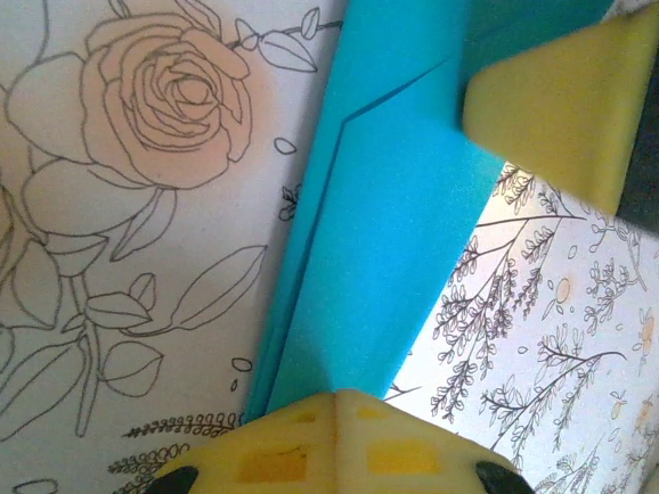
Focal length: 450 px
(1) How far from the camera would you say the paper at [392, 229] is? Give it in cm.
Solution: 10
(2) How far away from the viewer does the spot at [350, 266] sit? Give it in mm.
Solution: 91
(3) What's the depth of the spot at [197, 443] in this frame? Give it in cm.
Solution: 8
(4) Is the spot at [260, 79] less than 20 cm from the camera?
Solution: yes
